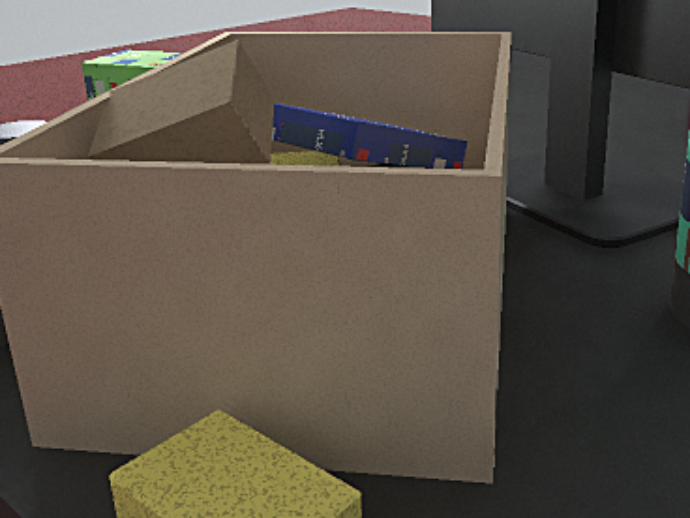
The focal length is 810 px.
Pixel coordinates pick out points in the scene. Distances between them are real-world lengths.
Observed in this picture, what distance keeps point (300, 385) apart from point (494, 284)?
116 millimetres

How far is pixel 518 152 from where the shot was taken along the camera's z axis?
92.8 cm

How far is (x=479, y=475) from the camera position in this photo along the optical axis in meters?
0.428

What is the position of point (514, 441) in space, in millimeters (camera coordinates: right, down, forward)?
(96, 102, 458)

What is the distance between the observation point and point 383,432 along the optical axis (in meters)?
0.429

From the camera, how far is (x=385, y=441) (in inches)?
16.97

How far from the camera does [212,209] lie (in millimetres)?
393

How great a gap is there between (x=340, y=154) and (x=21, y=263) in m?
0.223

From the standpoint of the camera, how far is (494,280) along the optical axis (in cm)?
37.9

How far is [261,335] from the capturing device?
0.418m

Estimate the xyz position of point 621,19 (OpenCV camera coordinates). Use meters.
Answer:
(0.245, -0.211, 0.694)

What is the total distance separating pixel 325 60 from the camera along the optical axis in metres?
0.729

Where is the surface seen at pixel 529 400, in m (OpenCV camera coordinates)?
(0.112, 0.086, 0.492)

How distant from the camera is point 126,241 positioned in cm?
41.0
